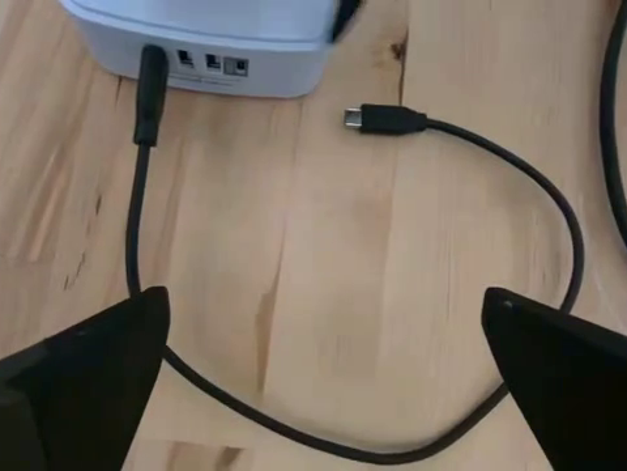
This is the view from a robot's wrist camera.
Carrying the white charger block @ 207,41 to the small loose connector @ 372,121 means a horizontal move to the right in the frame.
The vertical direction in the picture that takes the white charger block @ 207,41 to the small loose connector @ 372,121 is down.
